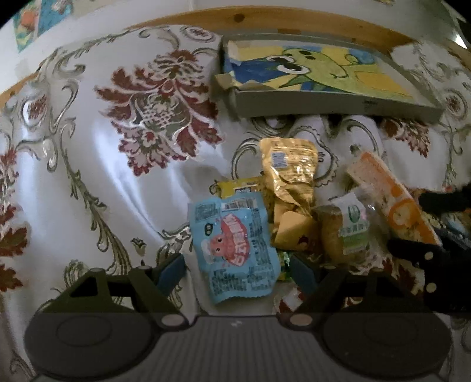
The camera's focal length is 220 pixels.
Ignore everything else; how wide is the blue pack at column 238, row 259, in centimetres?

Close to 6.0 cm.

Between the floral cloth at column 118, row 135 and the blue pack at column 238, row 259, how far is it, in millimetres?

The distance is about 162 mm.

